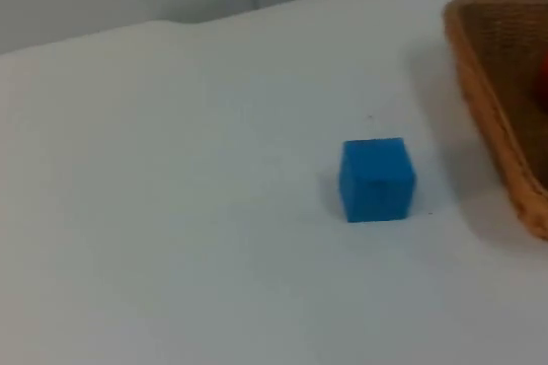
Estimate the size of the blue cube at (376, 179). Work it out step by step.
Physical size ≈ 6.6 cm
Edges: (375, 140), (379, 220)
Apparent size = √((379 − 375)² + (220 − 140)²) = 80 px
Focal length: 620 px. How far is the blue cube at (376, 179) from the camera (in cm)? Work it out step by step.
Depth = focal length × physical size ÷ apparent size = 620 × 6.6 ÷ 80 = 51.1 cm
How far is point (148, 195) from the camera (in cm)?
55.4
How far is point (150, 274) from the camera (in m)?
0.497
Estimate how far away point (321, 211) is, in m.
0.535
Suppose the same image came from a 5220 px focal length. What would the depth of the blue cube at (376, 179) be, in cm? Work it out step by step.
Depth = focal length × physical size ÷ apparent size = 5220 × 6.6 ÷ 80 = 430.6 cm
